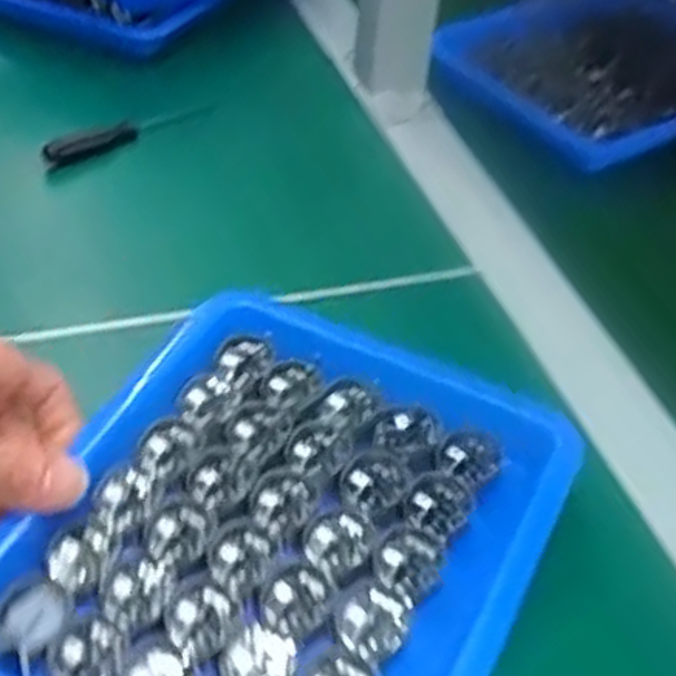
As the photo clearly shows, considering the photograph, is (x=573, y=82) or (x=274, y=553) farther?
(x=573, y=82)

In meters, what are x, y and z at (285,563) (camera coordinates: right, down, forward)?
(-0.020, 0.083, 0.372)

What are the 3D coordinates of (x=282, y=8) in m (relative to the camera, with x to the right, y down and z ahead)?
(-0.041, -0.235, 0.736)

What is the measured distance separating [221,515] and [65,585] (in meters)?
0.063

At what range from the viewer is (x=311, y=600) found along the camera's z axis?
362mm

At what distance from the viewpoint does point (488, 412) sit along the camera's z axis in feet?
1.401

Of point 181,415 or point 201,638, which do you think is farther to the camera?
point 181,415

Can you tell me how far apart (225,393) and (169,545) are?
80mm

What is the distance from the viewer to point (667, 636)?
430mm

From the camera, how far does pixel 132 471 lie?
39.4 cm

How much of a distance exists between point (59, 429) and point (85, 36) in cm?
39.9

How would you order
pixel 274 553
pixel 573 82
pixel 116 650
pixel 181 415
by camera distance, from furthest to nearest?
pixel 573 82 → pixel 181 415 → pixel 274 553 → pixel 116 650

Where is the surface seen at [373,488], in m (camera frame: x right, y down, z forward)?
(0.013, 0.059, 0.402)

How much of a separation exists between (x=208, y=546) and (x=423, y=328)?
7.74 inches

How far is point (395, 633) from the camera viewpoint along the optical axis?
0.355 m

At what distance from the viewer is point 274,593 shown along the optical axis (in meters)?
0.362

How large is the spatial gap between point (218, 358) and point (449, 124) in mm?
276

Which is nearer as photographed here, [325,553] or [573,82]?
[325,553]

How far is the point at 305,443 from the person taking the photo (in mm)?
417

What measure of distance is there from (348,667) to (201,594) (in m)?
0.057

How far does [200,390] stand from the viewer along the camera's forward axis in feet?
1.406

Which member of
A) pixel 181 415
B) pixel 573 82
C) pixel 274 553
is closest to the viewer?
pixel 274 553

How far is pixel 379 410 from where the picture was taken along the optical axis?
430mm
